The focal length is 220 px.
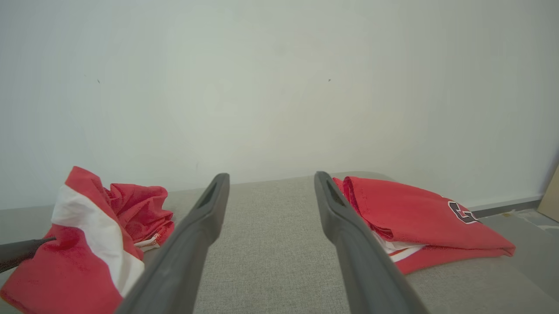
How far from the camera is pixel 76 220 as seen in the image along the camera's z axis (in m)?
0.20

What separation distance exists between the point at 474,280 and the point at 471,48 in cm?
62.2

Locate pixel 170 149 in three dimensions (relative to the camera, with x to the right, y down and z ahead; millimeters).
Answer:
(-292, -64, 573)

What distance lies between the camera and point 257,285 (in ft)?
0.77

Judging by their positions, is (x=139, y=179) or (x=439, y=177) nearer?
(x=139, y=179)

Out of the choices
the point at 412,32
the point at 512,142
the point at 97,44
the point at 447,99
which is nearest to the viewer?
the point at 97,44

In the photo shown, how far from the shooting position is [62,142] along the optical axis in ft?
1.77

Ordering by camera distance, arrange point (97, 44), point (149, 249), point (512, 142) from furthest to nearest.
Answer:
point (512, 142) → point (97, 44) → point (149, 249)

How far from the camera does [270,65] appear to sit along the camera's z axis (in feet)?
1.72

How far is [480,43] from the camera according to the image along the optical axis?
0.54m

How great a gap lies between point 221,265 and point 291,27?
0.53m

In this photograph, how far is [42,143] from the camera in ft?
1.75

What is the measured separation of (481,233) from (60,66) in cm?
86.9

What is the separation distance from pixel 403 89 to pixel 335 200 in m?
0.62

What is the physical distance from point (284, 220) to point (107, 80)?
1.765 feet

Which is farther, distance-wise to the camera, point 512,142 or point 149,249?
point 512,142

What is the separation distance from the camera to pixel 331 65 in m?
0.54

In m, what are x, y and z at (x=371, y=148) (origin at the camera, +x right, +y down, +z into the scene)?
(0.272, -0.072, 0.628)

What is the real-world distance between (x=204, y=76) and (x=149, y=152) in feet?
0.83

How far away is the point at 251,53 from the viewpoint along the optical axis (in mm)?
510

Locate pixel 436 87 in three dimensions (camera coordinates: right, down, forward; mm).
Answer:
(434, -236, 576)

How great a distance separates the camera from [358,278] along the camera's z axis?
65 millimetres

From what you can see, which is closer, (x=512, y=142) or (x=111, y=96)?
(x=111, y=96)
